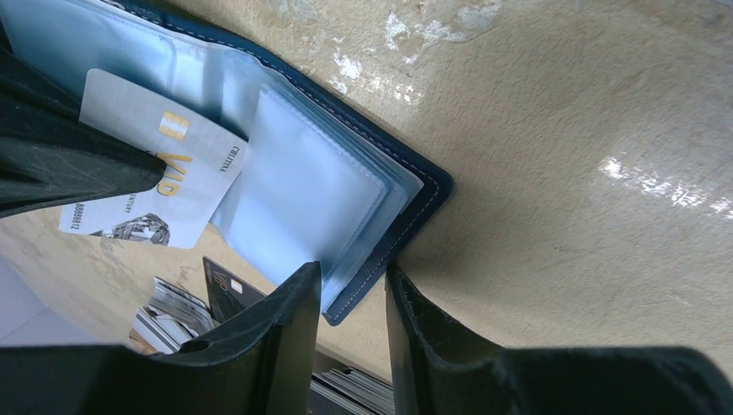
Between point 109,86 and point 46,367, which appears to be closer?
point 46,367

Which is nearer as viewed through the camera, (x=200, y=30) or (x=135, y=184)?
(x=200, y=30)

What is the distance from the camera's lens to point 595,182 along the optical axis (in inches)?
3.67

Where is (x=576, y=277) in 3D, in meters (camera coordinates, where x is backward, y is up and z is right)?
(-0.112, -0.020, 0.062)

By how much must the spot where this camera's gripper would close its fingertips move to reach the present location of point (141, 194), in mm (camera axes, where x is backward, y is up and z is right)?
(0, 31, -85)

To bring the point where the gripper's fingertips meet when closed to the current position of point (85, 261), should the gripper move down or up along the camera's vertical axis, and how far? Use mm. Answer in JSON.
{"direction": "down", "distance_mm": 26}

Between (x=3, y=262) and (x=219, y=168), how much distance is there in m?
0.685

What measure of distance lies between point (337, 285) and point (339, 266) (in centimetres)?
1.3

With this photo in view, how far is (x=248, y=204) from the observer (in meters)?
0.151

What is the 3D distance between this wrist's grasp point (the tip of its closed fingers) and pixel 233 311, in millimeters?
147

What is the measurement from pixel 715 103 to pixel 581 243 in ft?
0.148

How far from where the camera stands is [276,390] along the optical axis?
0.075 meters

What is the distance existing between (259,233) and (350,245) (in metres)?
0.046

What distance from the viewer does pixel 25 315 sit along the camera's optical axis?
661mm

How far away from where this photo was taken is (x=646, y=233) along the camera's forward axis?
0.095 meters

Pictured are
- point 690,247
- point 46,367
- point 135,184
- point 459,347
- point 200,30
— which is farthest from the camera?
point 135,184

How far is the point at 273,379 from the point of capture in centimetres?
7.3

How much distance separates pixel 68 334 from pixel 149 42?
78.0 centimetres

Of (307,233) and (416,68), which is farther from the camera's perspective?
(307,233)

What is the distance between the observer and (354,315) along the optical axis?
185 millimetres

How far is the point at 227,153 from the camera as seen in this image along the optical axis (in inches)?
5.41

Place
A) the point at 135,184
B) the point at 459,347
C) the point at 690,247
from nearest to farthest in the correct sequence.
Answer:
the point at 459,347, the point at 690,247, the point at 135,184

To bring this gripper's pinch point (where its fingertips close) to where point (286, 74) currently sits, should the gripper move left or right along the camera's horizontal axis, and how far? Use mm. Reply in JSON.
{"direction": "left", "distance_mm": 19}

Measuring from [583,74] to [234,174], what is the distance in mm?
120

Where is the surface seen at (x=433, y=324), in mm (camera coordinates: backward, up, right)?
(-86, -26, 14)

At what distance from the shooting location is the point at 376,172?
11.3 cm

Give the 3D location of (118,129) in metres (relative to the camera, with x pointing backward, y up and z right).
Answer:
(-0.128, 0.028, -0.088)
